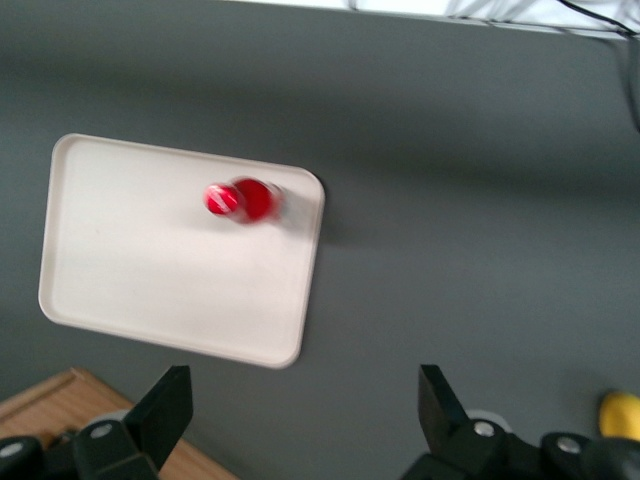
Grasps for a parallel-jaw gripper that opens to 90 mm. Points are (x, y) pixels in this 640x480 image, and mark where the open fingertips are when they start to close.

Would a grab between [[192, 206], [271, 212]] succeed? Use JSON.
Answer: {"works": true}

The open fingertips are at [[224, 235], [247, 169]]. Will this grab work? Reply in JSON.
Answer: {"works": true}

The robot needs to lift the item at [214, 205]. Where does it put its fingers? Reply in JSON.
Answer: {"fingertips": [[236, 228], [241, 176]]}

